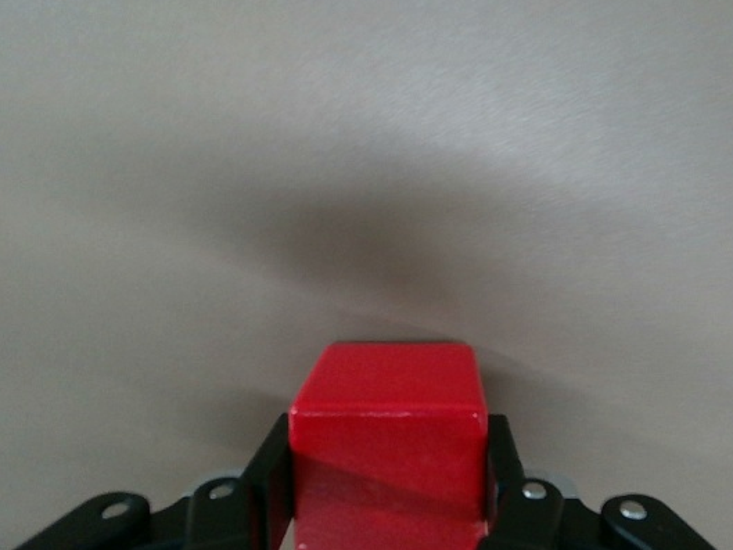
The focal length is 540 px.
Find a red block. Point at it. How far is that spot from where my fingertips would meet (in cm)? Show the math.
Where the fingertips would meet: at (391, 443), depth ≈ 16.4 cm
Red block: at (388, 417), depth ≈ 13.5 cm
Ahead = object depth - fingertip depth = 13.5 - 16.4 = -2.9 cm
Right of the fingertips ≈ 0.1 cm
Down from the fingertips ≈ -1.8 cm
Total distance = √(ahead² + right² + down²) = √((-2.9)² + 0.1² + (-1.8)²) = 3.4 cm
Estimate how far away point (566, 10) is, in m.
0.17
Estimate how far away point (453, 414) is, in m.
0.14
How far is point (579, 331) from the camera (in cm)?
18.2
